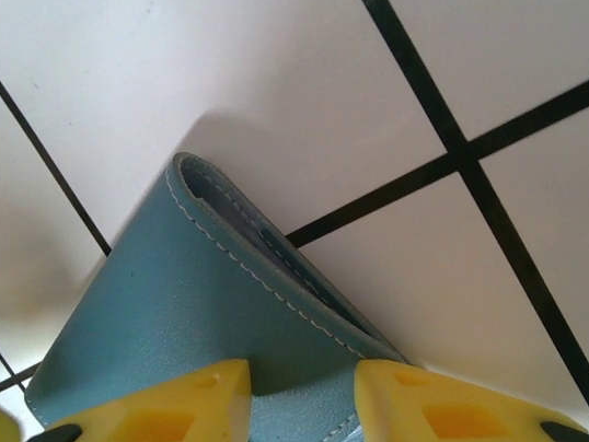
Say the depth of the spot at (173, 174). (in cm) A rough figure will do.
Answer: 9 cm
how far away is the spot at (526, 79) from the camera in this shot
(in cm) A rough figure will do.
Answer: 7 cm
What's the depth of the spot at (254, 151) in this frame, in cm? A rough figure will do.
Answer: 10 cm
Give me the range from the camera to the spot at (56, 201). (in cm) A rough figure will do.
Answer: 13 cm
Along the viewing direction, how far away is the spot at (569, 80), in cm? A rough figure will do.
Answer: 7 cm
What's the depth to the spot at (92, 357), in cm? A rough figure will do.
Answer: 12 cm
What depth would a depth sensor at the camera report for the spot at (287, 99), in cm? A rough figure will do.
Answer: 9 cm
